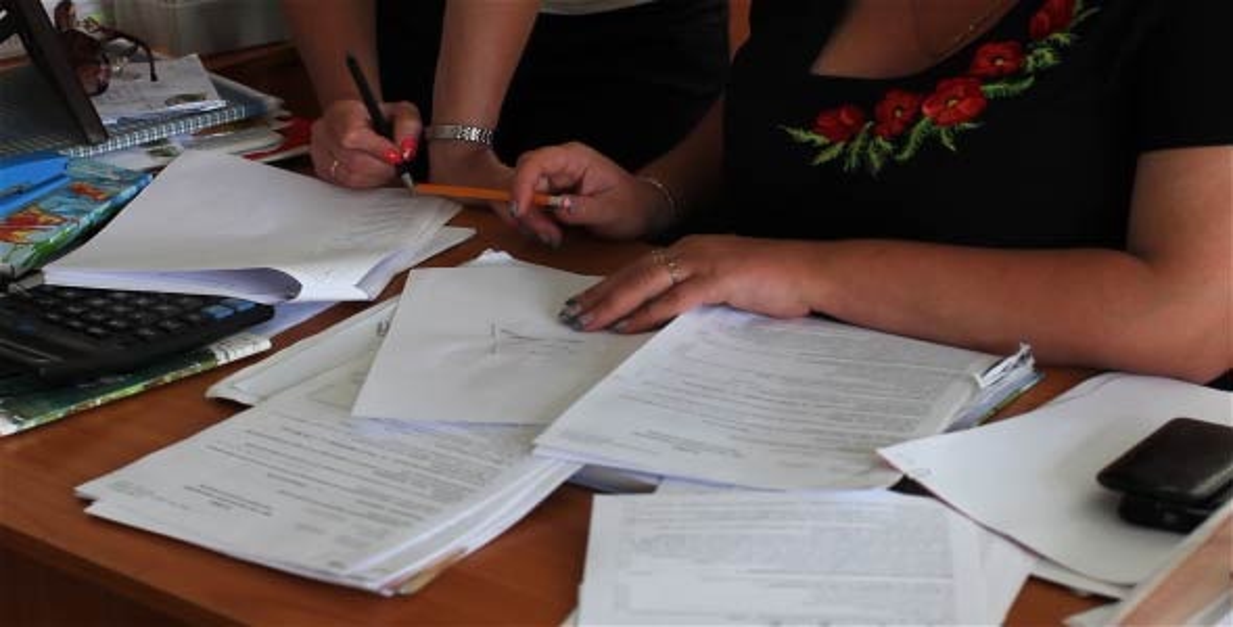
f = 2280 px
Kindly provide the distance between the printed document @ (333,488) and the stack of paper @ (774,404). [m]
Around 0.26 m.
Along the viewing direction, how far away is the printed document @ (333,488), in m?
Around 1.28 m.
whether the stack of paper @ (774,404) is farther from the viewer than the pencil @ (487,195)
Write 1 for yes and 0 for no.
0
